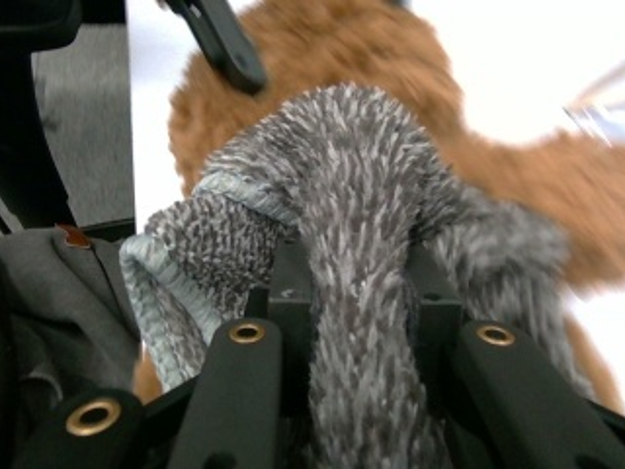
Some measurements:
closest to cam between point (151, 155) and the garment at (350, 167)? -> The garment at (350, 167) sits closer.
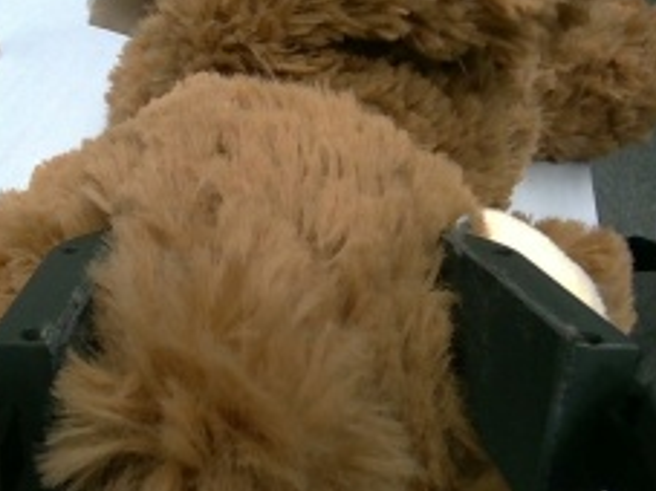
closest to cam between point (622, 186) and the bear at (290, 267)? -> The bear at (290, 267) sits closer.
